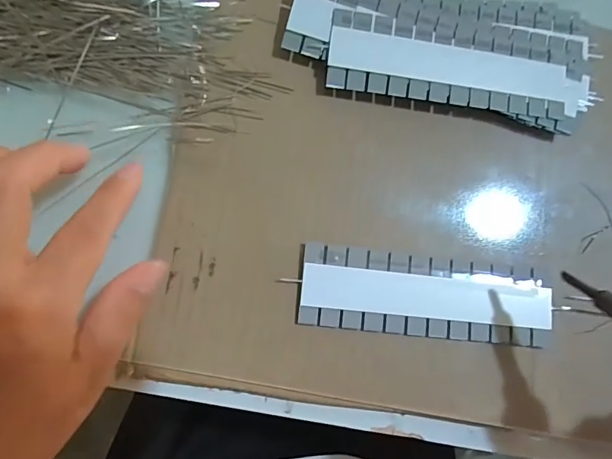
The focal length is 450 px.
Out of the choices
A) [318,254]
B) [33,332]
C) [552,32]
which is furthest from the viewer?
[552,32]

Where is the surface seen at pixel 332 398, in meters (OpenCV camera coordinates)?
(0.013, 0.081, 0.213)

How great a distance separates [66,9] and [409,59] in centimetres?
17.1

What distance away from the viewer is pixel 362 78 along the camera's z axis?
23.1cm

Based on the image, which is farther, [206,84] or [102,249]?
[206,84]

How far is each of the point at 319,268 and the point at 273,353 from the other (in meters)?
0.046

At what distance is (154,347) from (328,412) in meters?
0.089

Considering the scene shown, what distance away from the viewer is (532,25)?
250 mm

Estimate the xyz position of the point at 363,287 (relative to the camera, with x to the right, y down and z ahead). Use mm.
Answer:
(28, 29, 219)

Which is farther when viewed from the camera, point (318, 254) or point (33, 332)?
point (318, 254)

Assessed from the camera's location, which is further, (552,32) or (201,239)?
(552,32)

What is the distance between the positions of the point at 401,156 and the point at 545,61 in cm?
9.0

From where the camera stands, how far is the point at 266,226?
8.76 inches

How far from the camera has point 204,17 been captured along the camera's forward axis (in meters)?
0.234

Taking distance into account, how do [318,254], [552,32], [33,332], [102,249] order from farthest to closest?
[552,32] > [318,254] > [102,249] > [33,332]

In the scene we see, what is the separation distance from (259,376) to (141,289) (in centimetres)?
6.8

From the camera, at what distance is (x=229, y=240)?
22.0 centimetres

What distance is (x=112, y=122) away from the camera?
22.2 cm

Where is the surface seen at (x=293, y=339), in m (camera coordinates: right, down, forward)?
(-0.006, 0.053, 0.214)

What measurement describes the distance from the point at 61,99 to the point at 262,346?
0.154 metres

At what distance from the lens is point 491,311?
0.223 m

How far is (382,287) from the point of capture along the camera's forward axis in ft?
0.720

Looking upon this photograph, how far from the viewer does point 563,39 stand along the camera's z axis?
249mm
